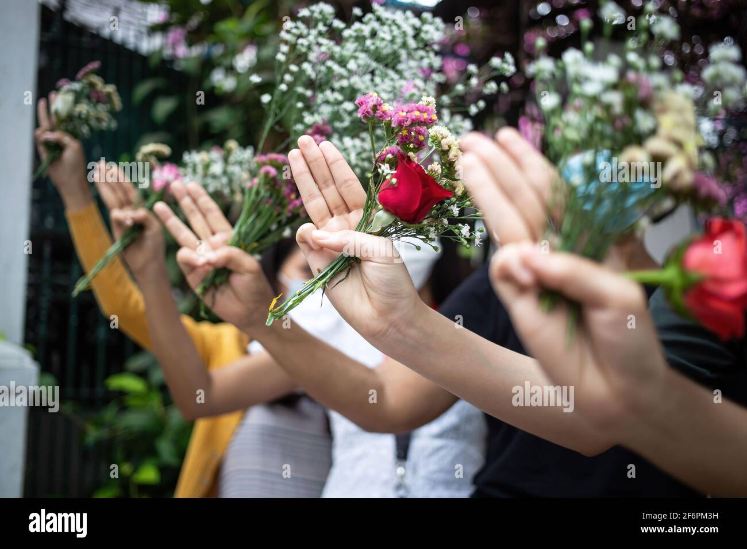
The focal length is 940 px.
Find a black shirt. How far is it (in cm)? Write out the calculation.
Location: (532, 451)
Edge pixels: (445, 301), (597, 496)
Span in pixels = √((597 - 445)² + (496 - 301)²) = 247 px
Actual span ≈ 28.4 cm
Depth = focal length · actual span / span in pixels = 940 · 28.4 / 247 = 108.1 cm
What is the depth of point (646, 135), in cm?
64.4
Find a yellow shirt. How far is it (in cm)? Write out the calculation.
Location: (135, 327)
Edge pixels: (84, 208), (214, 493)
Span in pixels = √((214 - 84)² + (493 - 208)²) = 313 px
Actual span ≈ 46.0 cm
Depth = focal length · actual span / span in pixels = 940 · 46.0 / 313 = 138.1 cm
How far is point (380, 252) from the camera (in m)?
0.793
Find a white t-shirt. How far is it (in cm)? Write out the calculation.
Location: (375, 451)
Edge pixels: (343, 283), (428, 496)
Span in pixels = √((428 - 343)² + (496 - 283)²) = 229 px
Actual span ≈ 30.3 cm
Depth = focal length · actual span / span in pixels = 940 · 30.3 / 229 = 124.4 cm
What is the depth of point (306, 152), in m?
0.836
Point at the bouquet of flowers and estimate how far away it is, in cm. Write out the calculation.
Location: (404, 186)
Edge pixels: (269, 323), (433, 99)
Span in pixels = √((433 - 269)² + (323 - 99)²) = 278 px
Actual span ≈ 23.7 cm
Depth = focal length · actual span / span in pixels = 940 · 23.7 / 278 = 80.1 cm
